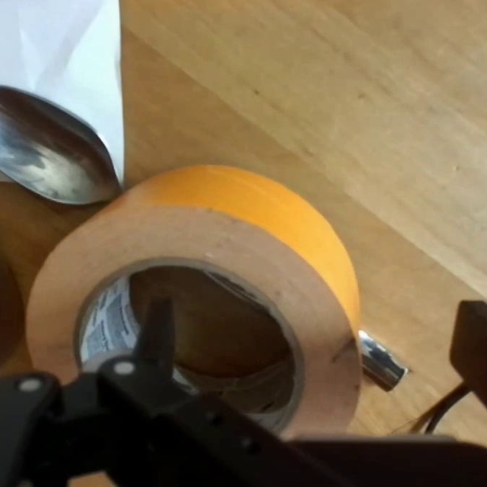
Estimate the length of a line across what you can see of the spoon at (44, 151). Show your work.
Real size ≈ 3.7 cm
Opposite edges: (25, 187), (67, 110)
Size in pixels = √((67 − 25)² + (187 − 110)²) = 88 px
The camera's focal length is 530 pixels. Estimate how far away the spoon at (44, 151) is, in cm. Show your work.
Depth = focal length × real size ÷ size in pixels = 530 × 3.7 ÷ 88 = 22.3 cm
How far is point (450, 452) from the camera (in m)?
0.093
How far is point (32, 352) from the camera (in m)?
0.182
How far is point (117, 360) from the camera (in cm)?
11.7
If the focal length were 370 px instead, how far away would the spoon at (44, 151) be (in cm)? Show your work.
Depth = focal length × real size ÷ size in pixels = 370 × 3.7 ÷ 88 = 15.6 cm
